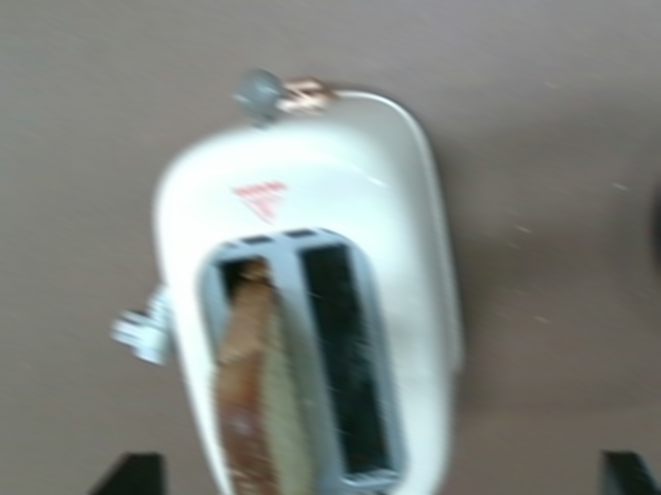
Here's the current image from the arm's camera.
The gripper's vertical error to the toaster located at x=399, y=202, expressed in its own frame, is 1.5 in up.
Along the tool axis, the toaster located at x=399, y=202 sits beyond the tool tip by 8.0 in.
